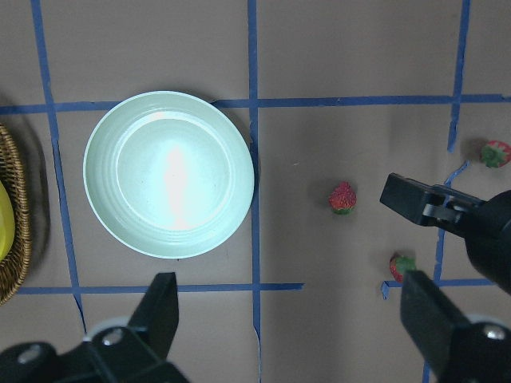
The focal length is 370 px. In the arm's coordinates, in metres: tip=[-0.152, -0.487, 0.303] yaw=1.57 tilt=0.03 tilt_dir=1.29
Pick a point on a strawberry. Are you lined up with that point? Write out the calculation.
Strawberry: pixel (343, 197)
Where the gripper would land: (270, 169)
Gap right in the image ≈ 0.085 m
Gap up in the image ≈ -0.032 m
Image right, in the arm's axes = (cos(yaw), sin(yaw)) = (cos(1.57), sin(1.57)) = (0.001, 1.000)
Image up, in the arm's axes = (-sin(yaw), cos(yaw)) = (-1.000, 0.001)
Move = gap right · image right + gap up · image up = 0.085 · (0.001, 1.000) + (-0.032) · (-1.000, 0.001) = (0.032, 0.085) m
New position = tip + move = (-0.152, -0.487) + (0.032, 0.085) = (-0.120, -0.402) m
Distance to move = √(0.032² + 0.085²) = 0.091 m
Lined up (within 0.02 m)? 0.091 ≥ 0.02, so no
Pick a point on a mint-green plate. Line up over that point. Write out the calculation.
Mint-green plate: pixel (169, 171)
Where the gripper would land: (270, 169)
Gap right in the image ≈ -0.122 m
Gap up in the image ≈ 0.002 m
Image right, in the arm's axes = (cos(yaw), sin(yaw)) = (cos(1.57), sin(1.57)) = (0.001, 1.000)
Image up, in the arm's axes = (-sin(yaw), cos(yaw)) = (-1.000, 0.001)
Move = gap right · image right + gap up · image up = -0.122 · (0.001, 1.000) + 0.002 · (-1.000, 0.001) = (-0.002, -0.122) m
New position = tip + move = (-0.152, -0.487) + (-0.002, -0.122) = (-0.154, -0.609) m
Distance to move = √((-0.002)² + (-0.122)²) = 0.122 m
Lined up before moving (within 0.02 m)? 0.122 ≥ 0.02, so no
